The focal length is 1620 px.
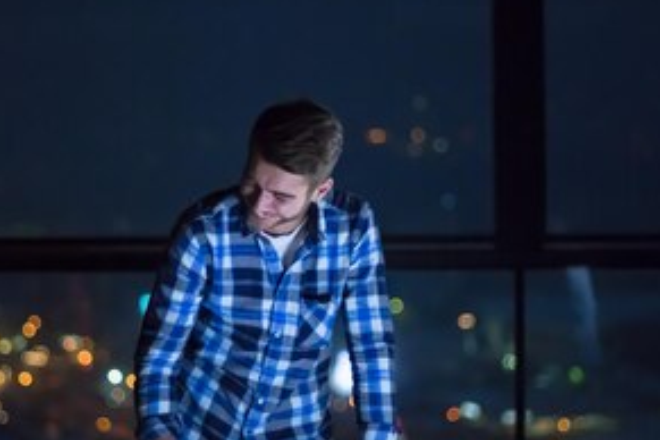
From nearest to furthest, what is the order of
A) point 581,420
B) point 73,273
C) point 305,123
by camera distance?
point 305,123, point 73,273, point 581,420

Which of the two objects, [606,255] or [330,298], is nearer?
[330,298]

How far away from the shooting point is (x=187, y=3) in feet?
14.6

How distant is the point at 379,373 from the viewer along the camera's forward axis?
3.04 m

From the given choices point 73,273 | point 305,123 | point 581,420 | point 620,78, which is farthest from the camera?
point 581,420

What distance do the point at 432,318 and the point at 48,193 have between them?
162 cm

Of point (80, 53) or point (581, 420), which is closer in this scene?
point (80, 53)

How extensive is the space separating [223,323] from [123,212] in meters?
1.13

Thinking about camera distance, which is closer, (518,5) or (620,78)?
(518,5)

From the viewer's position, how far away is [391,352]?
3.06 metres

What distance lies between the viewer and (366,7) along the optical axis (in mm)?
5323

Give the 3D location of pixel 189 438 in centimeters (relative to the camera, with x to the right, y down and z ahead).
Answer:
(-26, 41, 302)

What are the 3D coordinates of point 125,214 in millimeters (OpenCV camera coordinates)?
(-519, -15, 4097)

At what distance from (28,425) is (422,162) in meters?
1.31

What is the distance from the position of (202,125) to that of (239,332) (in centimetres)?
178

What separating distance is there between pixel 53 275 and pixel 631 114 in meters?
1.93

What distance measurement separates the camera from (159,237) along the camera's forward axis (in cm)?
411

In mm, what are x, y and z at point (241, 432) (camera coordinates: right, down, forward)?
(-164, 394, 2990)

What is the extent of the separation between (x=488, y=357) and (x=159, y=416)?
5.48 ft

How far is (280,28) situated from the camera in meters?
4.71

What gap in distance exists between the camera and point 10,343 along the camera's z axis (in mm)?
4315

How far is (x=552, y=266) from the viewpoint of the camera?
163 inches

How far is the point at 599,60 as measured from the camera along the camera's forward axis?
15.3 ft
